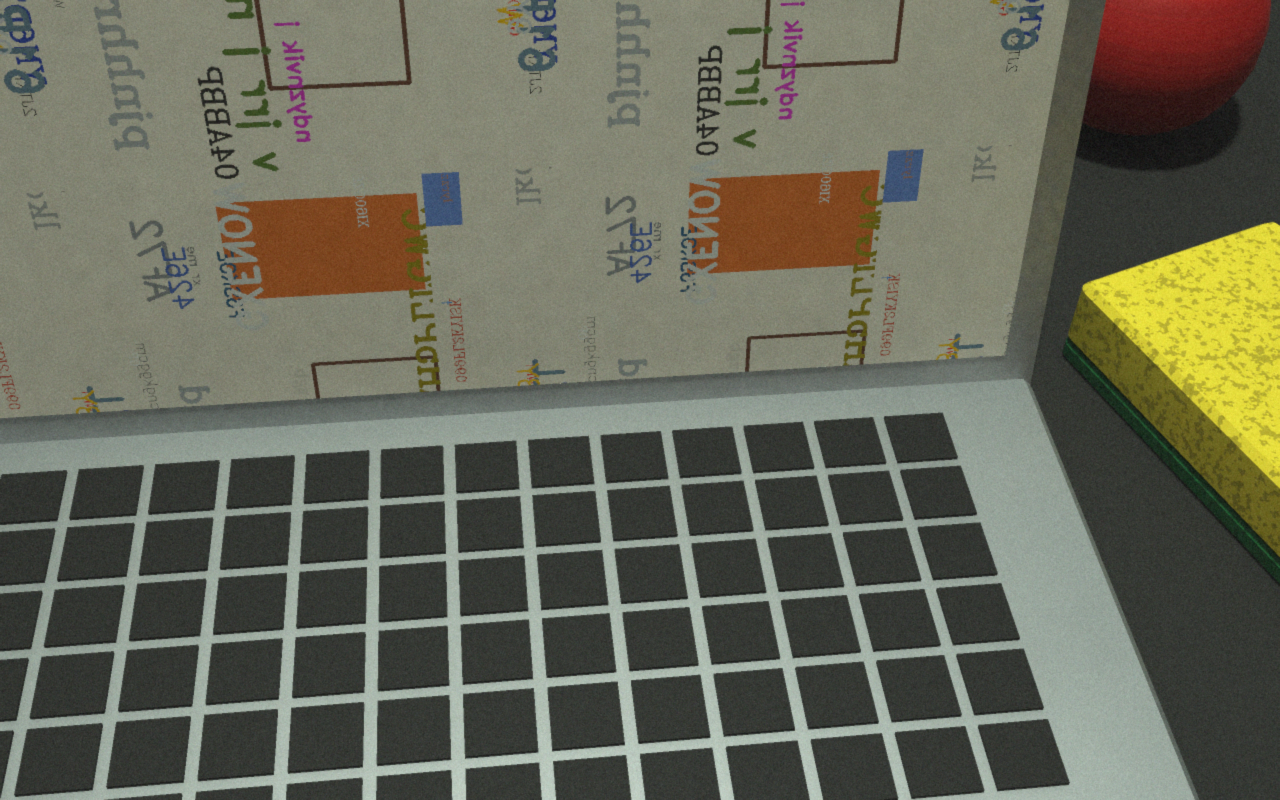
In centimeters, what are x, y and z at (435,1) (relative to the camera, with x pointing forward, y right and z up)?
(33.0, -4.5, 8.8)

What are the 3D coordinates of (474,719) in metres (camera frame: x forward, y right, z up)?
(0.332, -0.037, -0.071)

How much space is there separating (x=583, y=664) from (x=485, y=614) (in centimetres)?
2.8

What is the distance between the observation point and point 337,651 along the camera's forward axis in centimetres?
34.4

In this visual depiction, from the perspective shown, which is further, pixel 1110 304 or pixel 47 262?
pixel 1110 304

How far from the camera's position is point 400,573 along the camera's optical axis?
1.181 feet

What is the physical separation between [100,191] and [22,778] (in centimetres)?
13.2

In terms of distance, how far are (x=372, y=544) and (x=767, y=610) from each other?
0.098 m

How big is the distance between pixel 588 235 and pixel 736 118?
4.6 centimetres

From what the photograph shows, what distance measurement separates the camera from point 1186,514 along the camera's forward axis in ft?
1.297

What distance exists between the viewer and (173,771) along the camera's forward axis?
0.322 meters

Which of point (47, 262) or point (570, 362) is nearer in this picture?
point (47, 262)

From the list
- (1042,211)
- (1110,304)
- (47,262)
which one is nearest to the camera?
(47,262)

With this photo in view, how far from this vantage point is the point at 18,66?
328mm

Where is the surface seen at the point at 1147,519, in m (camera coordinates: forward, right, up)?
(0.394, 0.133, -0.031)

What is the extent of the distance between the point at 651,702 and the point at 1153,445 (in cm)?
16.5

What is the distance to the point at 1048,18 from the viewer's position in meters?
0.348

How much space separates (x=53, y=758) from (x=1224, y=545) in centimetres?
28.8

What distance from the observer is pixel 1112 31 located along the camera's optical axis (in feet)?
1.527

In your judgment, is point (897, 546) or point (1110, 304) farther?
point (1110, 304)

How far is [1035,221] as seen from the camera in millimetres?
382

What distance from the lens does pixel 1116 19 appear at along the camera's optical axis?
1.522ft

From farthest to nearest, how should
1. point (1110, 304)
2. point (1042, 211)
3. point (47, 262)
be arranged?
1. point (1110, 304)
2. point (1042, 211)
3. point (47, 262)
